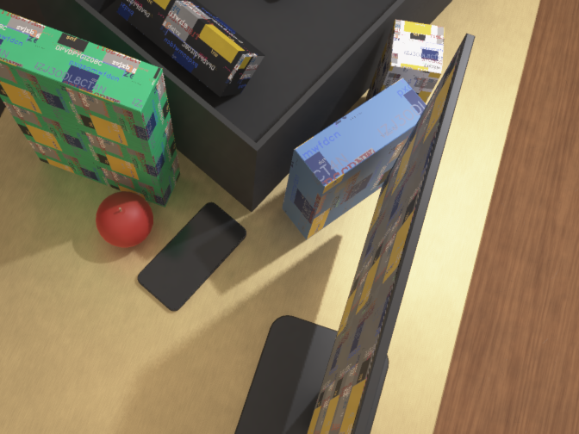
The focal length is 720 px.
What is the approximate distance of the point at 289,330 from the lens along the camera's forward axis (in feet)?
3.231

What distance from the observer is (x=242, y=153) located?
2.884 feet

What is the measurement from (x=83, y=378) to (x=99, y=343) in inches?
1.96

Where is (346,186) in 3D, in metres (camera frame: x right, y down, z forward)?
(0.072, -0.039, 0.911)

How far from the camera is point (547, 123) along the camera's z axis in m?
1.849

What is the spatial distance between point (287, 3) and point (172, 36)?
21.8cm

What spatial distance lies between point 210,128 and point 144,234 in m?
0.186

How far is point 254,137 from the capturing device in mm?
1080

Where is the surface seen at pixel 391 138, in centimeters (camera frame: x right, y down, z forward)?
(12.2, -9.4, 86.4)

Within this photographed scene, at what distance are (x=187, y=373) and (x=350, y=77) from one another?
0.453 m

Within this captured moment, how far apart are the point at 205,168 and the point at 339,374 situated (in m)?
0.434

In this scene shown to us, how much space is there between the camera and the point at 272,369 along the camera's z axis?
0.966 meters

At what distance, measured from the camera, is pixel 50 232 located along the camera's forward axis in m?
1.013

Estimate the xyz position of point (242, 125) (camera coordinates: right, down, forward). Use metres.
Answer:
(-0.071, -0.138, 1.085)

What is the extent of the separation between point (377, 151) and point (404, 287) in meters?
0.351

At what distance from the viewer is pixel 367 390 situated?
510mm

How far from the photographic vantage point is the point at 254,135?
108.1 centimetres

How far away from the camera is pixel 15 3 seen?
148.8 cm
